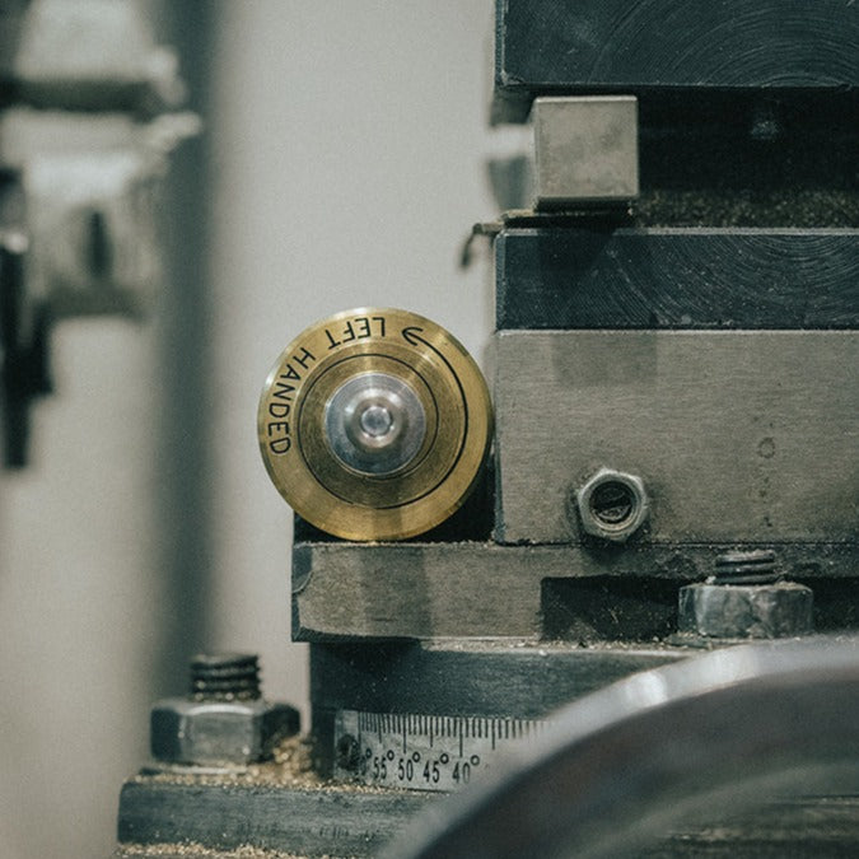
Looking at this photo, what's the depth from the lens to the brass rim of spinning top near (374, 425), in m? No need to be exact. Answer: About 0.18 m
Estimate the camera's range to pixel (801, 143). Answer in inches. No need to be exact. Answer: About 8 in
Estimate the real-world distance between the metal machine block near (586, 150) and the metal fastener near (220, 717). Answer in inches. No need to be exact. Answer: About 3 in
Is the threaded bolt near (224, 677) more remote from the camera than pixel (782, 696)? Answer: Yes
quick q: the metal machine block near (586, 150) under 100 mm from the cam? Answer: No
